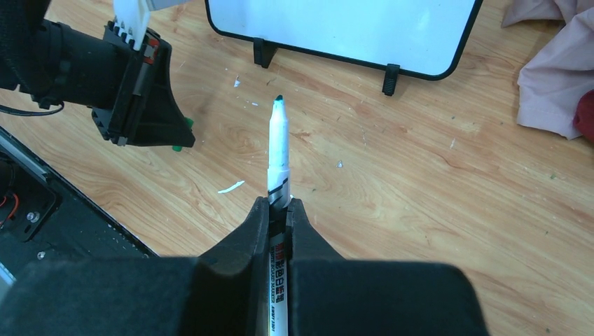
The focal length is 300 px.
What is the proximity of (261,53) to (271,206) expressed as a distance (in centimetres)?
27.7

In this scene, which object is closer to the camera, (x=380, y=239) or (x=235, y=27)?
(x=380, y=239)

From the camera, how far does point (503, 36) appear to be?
1.076ft

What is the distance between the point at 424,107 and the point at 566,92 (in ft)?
0.409

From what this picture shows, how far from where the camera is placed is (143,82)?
25.0cm

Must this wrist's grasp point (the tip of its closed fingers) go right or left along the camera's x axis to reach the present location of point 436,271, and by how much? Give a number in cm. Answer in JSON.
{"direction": "right", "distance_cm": 2.2}

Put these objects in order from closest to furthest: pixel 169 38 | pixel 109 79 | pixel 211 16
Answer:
1. pixel 109 79
2. pixel 211 16
3. pixel 169 38

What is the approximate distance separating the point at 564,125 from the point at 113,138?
15.84 inches

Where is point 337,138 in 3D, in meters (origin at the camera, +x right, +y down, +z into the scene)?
(0.048, -0.030, 0.336)

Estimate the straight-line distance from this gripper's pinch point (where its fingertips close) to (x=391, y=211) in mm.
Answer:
187

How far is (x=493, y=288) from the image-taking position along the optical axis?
26.6 cm

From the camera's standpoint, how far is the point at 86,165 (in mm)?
400

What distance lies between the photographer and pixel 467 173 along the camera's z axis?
0.975 ft

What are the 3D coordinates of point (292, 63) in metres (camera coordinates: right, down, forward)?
(-0.002, -0.129, 0.376)

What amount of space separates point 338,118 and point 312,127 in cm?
3.2

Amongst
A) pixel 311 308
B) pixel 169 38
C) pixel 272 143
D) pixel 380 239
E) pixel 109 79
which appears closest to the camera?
pixel 311 308

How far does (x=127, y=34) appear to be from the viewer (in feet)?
0.797

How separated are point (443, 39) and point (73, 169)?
1.545 ft

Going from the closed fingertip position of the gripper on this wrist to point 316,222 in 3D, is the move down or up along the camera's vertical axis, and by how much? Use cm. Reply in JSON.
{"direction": "down", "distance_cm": 3.9}

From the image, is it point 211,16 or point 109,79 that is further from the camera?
point 211,16

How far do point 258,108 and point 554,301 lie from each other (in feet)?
1.127

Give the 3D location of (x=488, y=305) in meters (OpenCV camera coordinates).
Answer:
(0.172, 0.123, 0.263)

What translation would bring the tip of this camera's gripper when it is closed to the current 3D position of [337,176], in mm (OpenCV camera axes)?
(52, -9, 175)

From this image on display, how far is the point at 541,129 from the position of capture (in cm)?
29.3

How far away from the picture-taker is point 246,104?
14.69 inches

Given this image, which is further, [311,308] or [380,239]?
[380,239]

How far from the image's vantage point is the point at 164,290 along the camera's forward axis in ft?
0.104
